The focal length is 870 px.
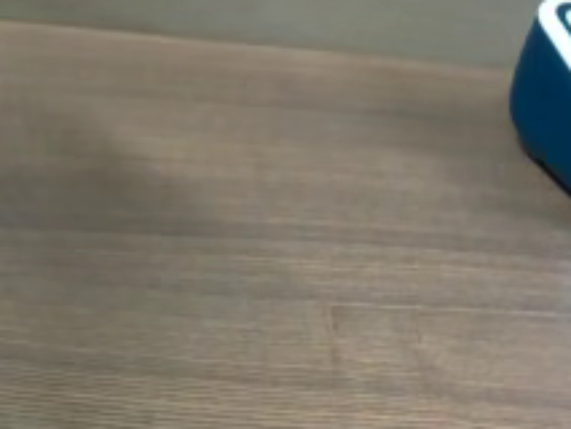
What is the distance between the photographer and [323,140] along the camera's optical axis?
0.518m

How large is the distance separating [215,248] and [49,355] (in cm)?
10.5

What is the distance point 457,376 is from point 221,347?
0.318 feet

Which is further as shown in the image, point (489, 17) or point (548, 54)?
point (489, 17)

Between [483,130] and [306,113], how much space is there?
0.113 metres

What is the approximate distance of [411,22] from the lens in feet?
2.054

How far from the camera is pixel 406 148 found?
528 mm

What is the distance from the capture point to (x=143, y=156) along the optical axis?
47.1 centimetres

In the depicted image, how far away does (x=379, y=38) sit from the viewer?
0.631 metres

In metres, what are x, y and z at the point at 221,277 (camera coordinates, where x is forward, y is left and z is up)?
(0.398, 0.030, -0.028)

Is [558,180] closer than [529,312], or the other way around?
[529,312]

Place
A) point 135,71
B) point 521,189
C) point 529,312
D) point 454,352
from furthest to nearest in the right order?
point 135,71
point 521,189
point 529,312
point 454,352

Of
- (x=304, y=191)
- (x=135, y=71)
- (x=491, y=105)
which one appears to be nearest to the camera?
(x=304, y=191)

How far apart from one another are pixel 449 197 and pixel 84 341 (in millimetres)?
227

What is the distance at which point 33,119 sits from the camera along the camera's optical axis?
19.08 inches

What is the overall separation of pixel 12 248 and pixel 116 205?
2.43 inches

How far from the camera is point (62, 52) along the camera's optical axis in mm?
563

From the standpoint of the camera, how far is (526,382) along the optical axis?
0.380 m

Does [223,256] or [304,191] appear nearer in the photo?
[223,256]

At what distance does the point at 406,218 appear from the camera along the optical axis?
0.465 metres

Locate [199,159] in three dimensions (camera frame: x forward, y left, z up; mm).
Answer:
(478, 48, 31)

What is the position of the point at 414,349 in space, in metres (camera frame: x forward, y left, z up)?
(0.384, -0.052, -0.056)

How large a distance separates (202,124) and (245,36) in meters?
0.134
